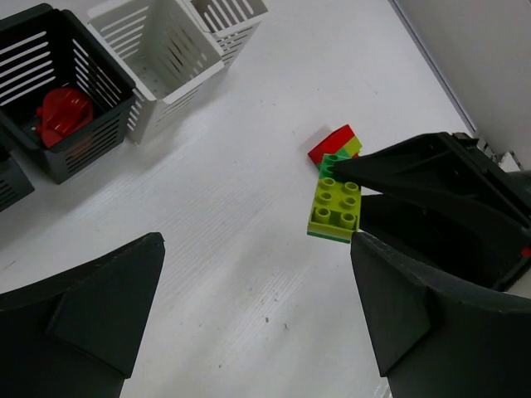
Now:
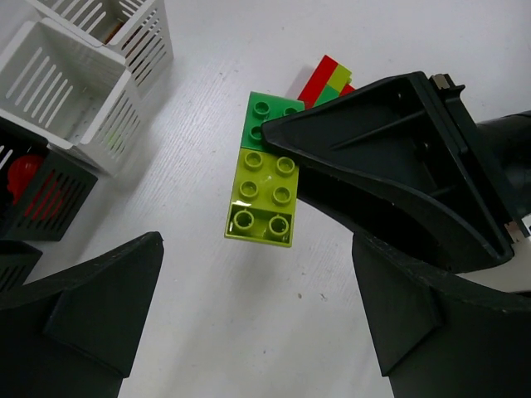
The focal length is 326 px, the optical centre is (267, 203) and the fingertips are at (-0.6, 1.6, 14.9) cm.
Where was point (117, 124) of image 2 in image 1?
[180, 101]
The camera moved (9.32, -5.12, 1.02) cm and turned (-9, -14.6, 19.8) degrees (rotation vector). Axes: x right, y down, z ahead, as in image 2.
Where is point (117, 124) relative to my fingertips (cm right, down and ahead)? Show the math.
In image 1: (180, 101)
Lens distortion: small
Without the rotation = (180, 101) rotated by (9, 14.6, -19.8) degrees = (223, 71)
Shift in x = 223 - 117 = 106 px
Pixels from centre = 223 - 267 = -44 px
Depth = (focal length * move right - pixels from centre * move ahead) / shift = (326 * 9.32 - (-44) * 1.02) / 106 = (3038.32 - (-44.88)) / 106 = 3083.2 / 106 = 29.1 cm
Right of the camera: about -13.6 cm
Down from the camera: about -7.1 cm
From the fingertips = (right, down, depth) - fingertips = (-13.6, -7.1, 29.1) - (-0.6, 1.6, 14.9) = (-13.0, -8.7, 14.2) cm
Between the fingers? no
